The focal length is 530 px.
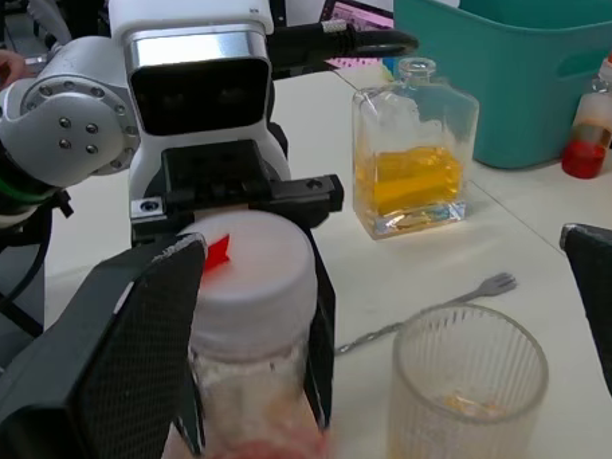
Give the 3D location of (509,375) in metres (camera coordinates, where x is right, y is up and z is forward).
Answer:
(0.099, -0.071, 0.252)

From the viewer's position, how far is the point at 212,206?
175mm

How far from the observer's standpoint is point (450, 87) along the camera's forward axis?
0.410 m

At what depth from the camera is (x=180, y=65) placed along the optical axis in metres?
0.154

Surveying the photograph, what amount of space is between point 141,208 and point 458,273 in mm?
303

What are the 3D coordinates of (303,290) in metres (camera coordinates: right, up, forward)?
(0.000, -0.015, 0.135)

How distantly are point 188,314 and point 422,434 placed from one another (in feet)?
0.614

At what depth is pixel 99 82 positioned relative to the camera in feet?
0.847

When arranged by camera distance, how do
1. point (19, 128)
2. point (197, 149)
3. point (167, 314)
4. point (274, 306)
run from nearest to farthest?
point (167, 314), point (274, 306), point (197, 149), point (19, 128)

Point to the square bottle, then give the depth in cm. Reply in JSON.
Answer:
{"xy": [410, 165], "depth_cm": 43.4}

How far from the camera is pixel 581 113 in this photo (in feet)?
1.705

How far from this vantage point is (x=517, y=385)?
0.799 feet

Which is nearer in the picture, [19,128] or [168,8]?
[168,8]

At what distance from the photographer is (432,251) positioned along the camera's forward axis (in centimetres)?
44.4

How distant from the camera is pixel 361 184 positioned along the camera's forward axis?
463 millimetres

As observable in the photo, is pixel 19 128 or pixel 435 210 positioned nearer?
pixel 19 128

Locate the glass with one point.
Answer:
(462,426)

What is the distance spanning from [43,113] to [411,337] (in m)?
0.208
